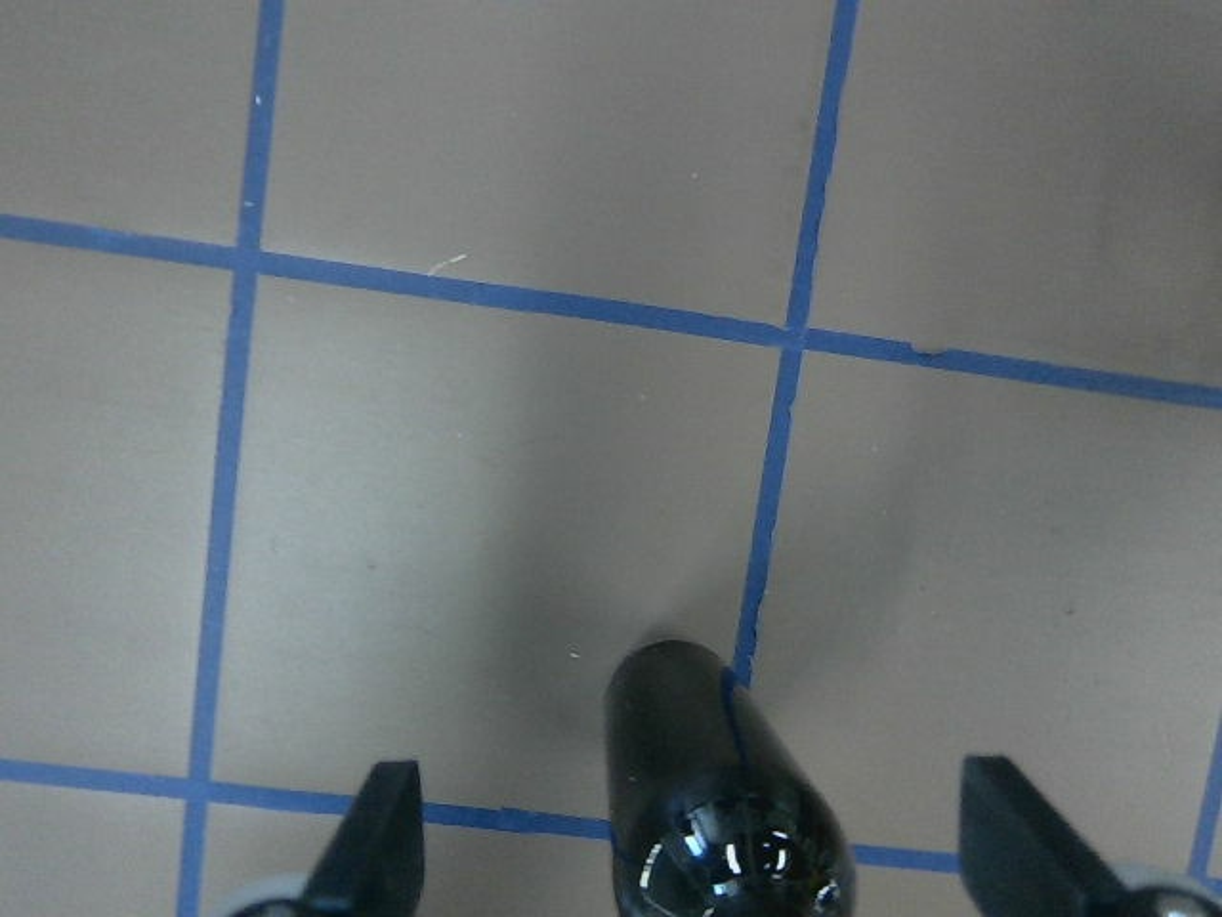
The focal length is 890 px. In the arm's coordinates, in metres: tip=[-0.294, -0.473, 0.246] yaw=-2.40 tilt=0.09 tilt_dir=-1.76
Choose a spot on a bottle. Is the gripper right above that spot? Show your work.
Bottle: at (722, 831)
Spot straight below the gripper: (613, 565)
Offset right in the image: about 0.019 m
Offset up in the image: about -0.044 m
Image right, in the arm's axes = (cos(yaw), sin(yaw)) = (cos(-2.40), sin(-2.40)) = (-0.737, -0.675)
Image up, in the arm's axes = (-sin(yaw), cos(yaw)) = (0.675, -0.737)
Move = offset right * image right + offset up * image up = 0.019 * (-0.737, -0.675) + (-0.044) * (0.675, -0.737) = (-0.044, 0.020) m
New position = tip + move = (-0.294, -0.473) + (-0.044, 0.020) = (-0.338, -0.453) m
Length of the move = sqrt((-0.044)^2 + 0.020^2) = 0.048 m
Lined up (within 0.02 m)? 0.048 >= 0.02, so no
